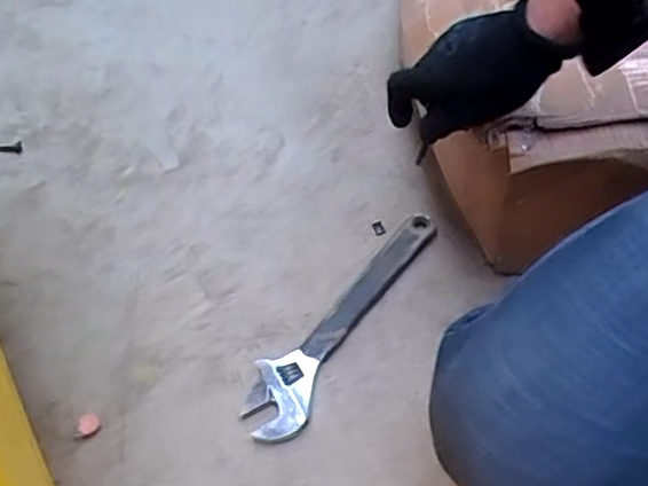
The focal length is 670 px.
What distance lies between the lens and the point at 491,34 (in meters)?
0.511

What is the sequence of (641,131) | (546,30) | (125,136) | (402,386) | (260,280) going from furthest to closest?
(125,136), (260,280), (402,386), (641,131), (546,30)

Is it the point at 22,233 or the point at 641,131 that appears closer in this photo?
the point at 641,131

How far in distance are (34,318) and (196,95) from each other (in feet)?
1.199

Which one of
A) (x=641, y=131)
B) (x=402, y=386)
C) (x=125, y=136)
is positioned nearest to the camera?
(x=641, y=131)

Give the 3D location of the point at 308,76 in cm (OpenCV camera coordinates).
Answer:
(-2.1, -22.6, 90.9)

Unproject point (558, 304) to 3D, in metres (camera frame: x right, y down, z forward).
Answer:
(0.120, 0.032, 0.344)

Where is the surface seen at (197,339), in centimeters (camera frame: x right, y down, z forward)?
(-12.9, 9.9, 68.3)

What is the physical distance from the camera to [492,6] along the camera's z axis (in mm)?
665

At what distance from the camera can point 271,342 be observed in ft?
2.202

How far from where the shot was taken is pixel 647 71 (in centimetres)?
57.5

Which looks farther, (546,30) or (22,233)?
(22,233)

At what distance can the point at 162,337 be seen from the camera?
691 millimetres

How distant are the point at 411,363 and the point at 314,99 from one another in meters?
0.399

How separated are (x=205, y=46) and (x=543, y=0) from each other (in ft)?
1.871

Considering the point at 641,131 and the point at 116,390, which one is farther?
the point at 116,390

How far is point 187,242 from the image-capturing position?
0.754m

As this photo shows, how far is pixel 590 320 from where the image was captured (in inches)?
12.86

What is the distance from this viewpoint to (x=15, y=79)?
3.010ft

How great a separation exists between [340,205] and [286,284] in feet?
0.391

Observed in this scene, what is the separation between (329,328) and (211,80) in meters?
0.434

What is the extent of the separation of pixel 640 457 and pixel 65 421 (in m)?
0.515

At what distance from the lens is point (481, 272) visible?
0.708 metres
